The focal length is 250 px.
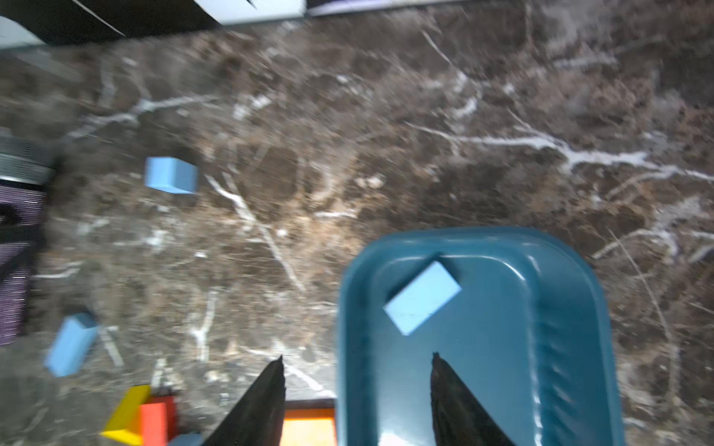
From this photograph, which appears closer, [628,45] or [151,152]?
[628,45]

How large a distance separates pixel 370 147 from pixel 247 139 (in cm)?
14.1

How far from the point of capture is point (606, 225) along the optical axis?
20.6 cm

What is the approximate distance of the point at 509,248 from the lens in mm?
201

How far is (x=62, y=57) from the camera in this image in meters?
0.352

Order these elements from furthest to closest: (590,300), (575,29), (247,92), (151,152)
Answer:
1. (151,152)
2. (247,92)
3. (575,29)
4. (590,300)

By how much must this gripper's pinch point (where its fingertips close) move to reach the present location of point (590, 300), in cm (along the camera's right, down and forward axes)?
(14.2, -1.1, 5.5)

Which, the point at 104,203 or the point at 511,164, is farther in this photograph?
the point at 104,203

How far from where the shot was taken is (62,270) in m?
0.319

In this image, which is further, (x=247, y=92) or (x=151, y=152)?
(x=151, y=152)

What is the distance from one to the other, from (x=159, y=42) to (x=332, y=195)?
30.2cm

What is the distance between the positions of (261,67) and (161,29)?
167 millimetres

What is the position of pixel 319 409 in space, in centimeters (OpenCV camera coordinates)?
(-3.2, 15.9, 23.7)

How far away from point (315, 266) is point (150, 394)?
23.2cm

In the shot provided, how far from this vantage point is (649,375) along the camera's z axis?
0.192m

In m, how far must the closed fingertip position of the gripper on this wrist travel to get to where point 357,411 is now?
0.124

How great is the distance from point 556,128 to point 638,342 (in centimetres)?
17.3

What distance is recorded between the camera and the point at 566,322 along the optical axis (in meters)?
0.175

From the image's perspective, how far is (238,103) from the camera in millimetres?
288

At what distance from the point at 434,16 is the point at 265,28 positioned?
0.188 meters

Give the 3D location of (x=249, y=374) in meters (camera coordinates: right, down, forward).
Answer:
(-0.107, 0.139, 0.257)

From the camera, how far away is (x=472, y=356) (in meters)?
0.214

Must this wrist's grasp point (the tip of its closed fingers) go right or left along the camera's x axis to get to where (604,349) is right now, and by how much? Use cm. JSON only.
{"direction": "right", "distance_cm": 14.5}

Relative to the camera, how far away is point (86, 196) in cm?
32.2

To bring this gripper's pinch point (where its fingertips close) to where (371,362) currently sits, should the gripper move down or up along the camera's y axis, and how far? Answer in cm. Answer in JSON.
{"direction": "down", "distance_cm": 6.1}

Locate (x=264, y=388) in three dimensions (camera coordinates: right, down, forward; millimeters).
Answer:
(-28, 46, 78)

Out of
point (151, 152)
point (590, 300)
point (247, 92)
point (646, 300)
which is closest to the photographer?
point (590, 300)
